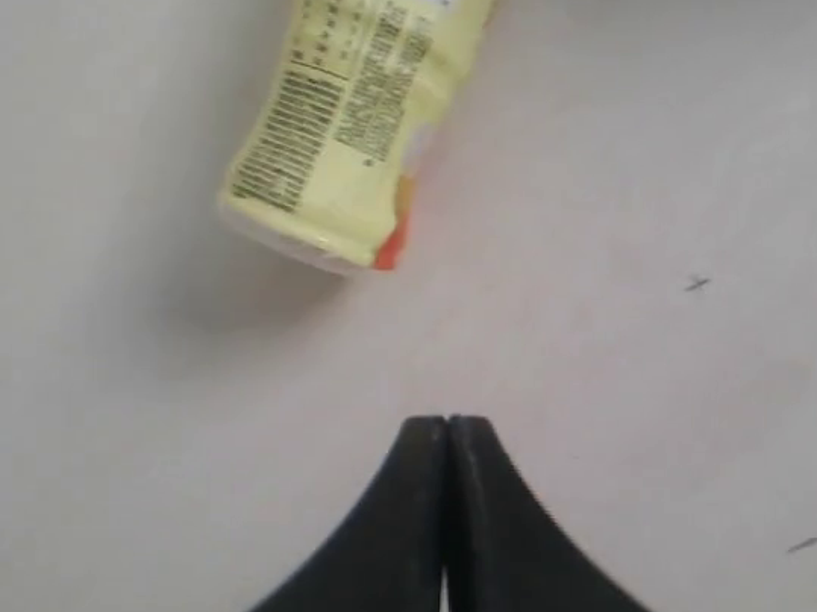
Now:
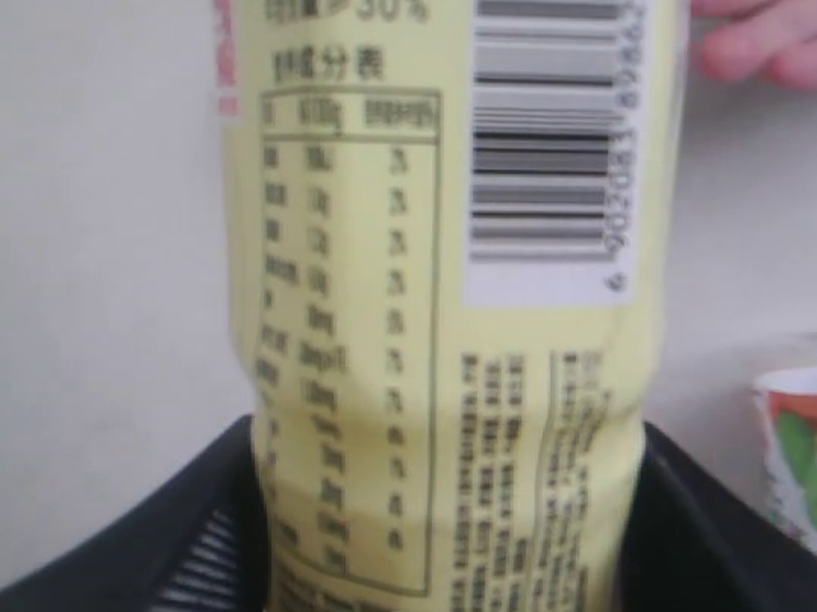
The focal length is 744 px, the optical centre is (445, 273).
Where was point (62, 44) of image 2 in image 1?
out of view
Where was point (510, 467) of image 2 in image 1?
moved
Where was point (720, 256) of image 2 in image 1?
out of view
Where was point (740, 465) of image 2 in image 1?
out of view
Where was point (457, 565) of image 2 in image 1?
moved
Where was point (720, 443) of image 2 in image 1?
out of view
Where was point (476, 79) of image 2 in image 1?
out of view
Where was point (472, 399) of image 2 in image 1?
moved
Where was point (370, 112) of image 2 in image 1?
out of view
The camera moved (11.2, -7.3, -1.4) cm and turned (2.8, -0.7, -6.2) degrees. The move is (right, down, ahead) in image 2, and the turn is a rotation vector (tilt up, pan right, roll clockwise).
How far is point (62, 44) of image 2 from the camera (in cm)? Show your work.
Match in image 1: out of view, so can't triangulate
Estimated depth ≈ 31.8 cm
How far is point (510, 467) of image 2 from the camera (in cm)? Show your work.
Match in image 1: it moved, so can't triangulate
Estimated depth ≈ 7.5 cm
